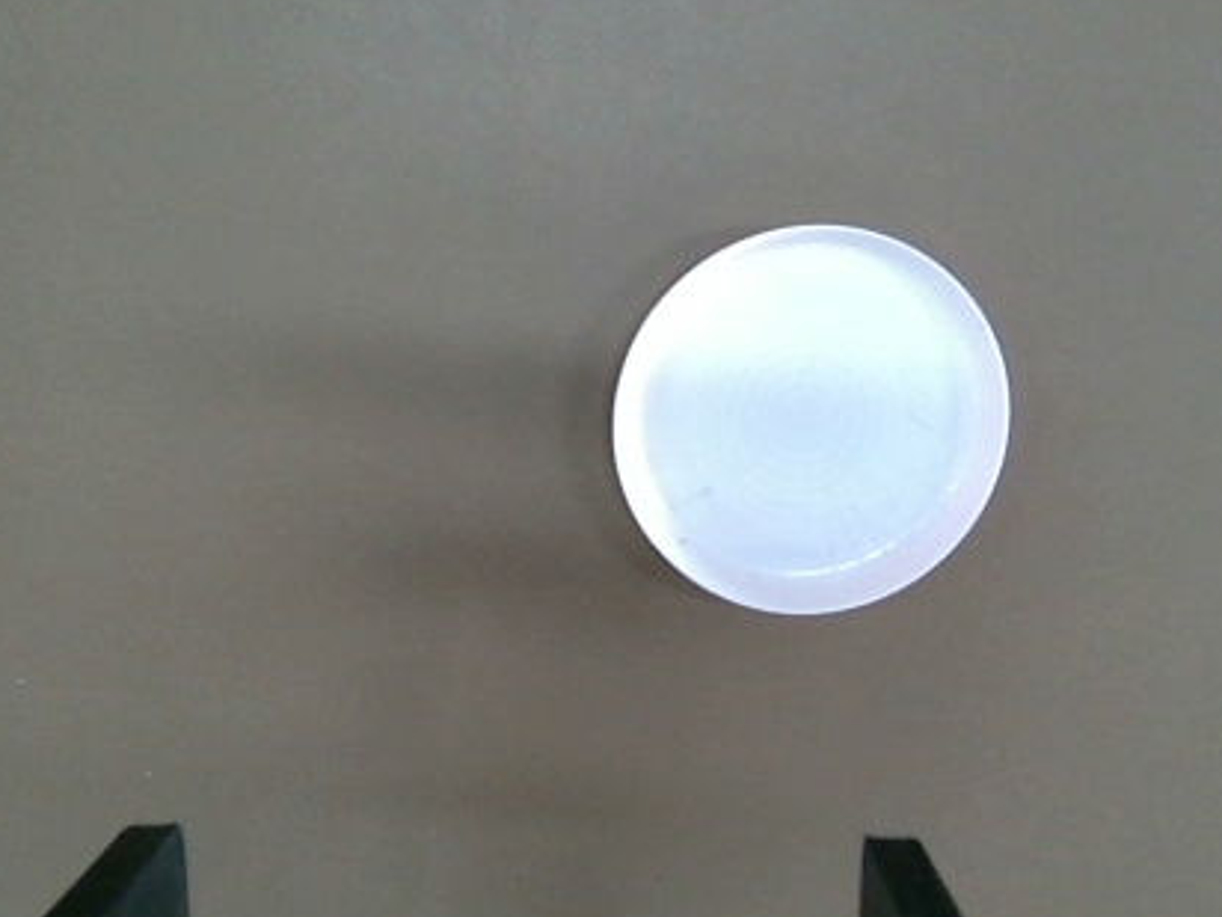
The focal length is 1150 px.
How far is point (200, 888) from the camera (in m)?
0.587
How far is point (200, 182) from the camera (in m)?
0.518
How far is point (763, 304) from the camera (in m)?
0.532
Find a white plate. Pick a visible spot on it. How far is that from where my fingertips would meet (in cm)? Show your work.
Where the fingertips would meet: at (533, 861), depth ≈ 16.4 cm
White plate: at (817, 393), depth ≈ 54.3 cm
Ahead = object depth − fingertip depth = 54.3 − 16.4 = 37.9 cm
Right of the fingertips ≈ 10.9 cm
Down from the fingertips ≈ -8.4 cm
Straight-line distance = √(ahead² + right² + down²) = √(37.9² + 10.9² + (-8.4)²) = 40.3 cm
